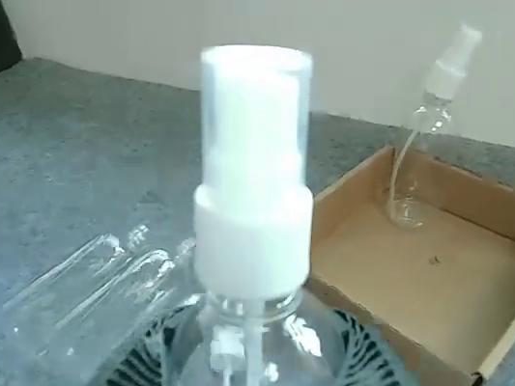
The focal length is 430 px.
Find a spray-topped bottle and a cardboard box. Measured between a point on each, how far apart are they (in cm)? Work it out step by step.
Spray-topped bottle: at (411, 192), depth ≈ 36.8 cm
Cardboard box: at (451, 289), depth ≈ 29.9 cm
Gap in the image plane ≈ 7.3 cm
Depth gap = 36.8 - 29.9 = 6.9 cm
Distance = √(gap in the image plane² + depth gap²) = √(7.3² + 6.9²) = 10.0 cm
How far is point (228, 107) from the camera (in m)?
0.079
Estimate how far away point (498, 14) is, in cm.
36.5
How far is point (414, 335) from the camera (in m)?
0.274
